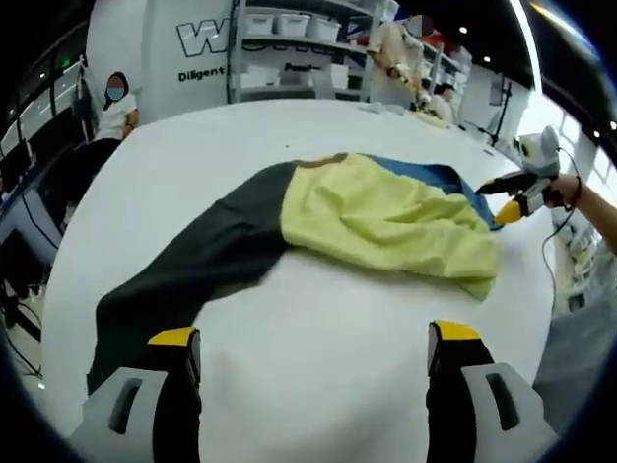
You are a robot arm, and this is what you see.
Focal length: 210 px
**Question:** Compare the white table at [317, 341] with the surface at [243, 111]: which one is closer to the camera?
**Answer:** white table at [317, 341]

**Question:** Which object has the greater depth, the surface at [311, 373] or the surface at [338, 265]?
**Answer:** surface at [338, 265]

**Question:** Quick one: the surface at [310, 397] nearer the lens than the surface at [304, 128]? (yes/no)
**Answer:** yes

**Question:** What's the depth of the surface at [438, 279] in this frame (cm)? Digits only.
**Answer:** 19.9

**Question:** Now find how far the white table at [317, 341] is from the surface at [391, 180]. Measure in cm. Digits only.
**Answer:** 28.0

